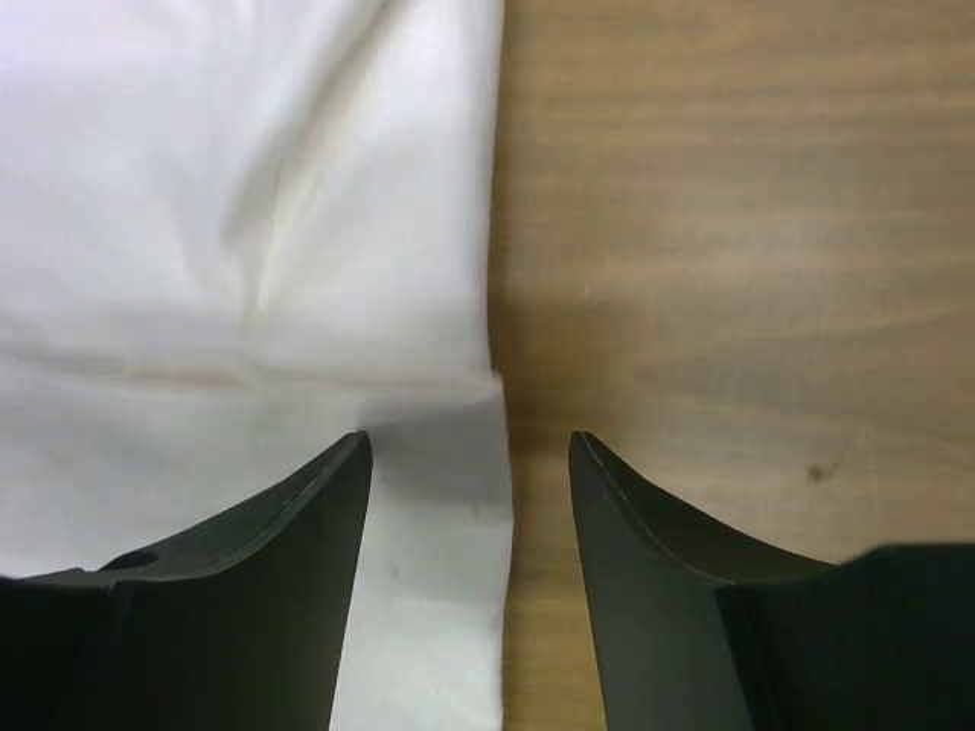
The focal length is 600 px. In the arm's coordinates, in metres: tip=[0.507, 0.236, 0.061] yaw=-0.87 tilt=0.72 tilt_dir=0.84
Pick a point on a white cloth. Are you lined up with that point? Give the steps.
White cloth: at (246, 183)
Going straight down, the gripper lands at: (482, 421)
Error right in the picture ~ -0.071 m
Error up in the picture ~ 0.070 m
Picture right, in the arm's axes = (cos(yaw), sin(yaw)) = (cos(-0.87), sin(-0.87)) = (0.645, -0.764)
Picture up, in the arm's axes = (-sin(yaw), cos(yaw)) = (0.764, 0.645)
Move = error right * picture right + error up * picture up = -0.071 * (0.645, -0.764) + 0.070 * (0.764, 0.645) = (0.008, 0.099) m
New position = tip + move = (0.507, 0.236) + (0.008, 0.099) = (0.515, 0.335) m
Distance to move = sqrt(0.008**2 + 0.099**2) = 0.099 m
Lined up (within 0.02 m)? 0.099 >= 0.02, so no
